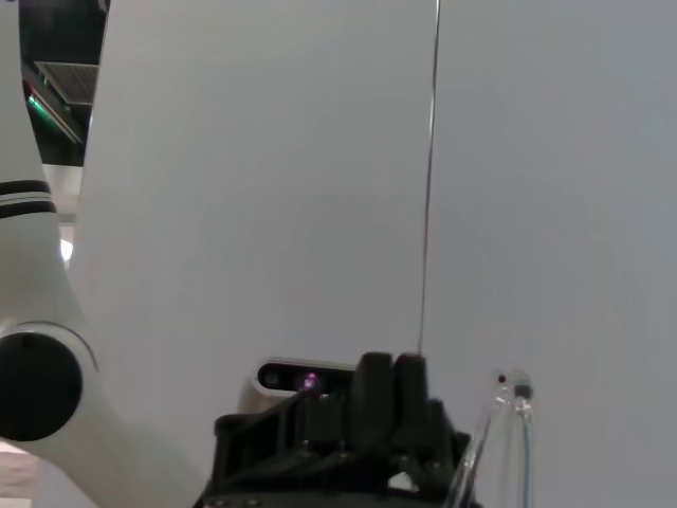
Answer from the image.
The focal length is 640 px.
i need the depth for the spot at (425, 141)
Around 73.2cm.

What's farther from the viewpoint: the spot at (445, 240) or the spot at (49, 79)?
The spot at (49, 79) lies farther out.

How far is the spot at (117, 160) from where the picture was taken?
72.6cm.

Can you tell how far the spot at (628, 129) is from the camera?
Around 74.5cm.

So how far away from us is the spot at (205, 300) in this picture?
Its depth is about 70.8cm.

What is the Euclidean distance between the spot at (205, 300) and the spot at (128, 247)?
Looks like 10.6cm.

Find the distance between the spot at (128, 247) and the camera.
71.8cm, roughly.

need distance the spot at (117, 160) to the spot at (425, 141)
Best guess: 34.9cm.

